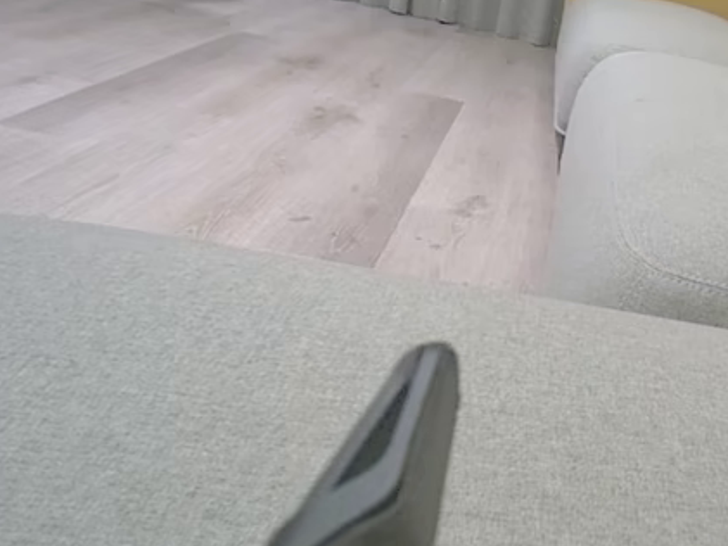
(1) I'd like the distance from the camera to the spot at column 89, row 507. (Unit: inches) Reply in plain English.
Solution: The range from the camera to the spot at column 89, row 507 is 10.5 in.
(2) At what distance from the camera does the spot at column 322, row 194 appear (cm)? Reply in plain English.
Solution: The range from the camera to the spot at column 322, row 194 is 159.5 cm.
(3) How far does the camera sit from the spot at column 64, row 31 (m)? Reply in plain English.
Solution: From where the picture was taken, the spot at column 64, row 31 is about 2.438 m away.
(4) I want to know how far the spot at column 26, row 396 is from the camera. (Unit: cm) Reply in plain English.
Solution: In this image, the depth of the spot at column 26, row 396 is roughly 32.0 cm.
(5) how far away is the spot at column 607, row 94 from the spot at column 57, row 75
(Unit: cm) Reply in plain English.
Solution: In the real scene, the spot at column 57, row 75 and the spot at column 607, row 94 are separated by 129.2 cm, point to point.
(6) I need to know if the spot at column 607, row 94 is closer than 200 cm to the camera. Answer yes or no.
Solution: yes
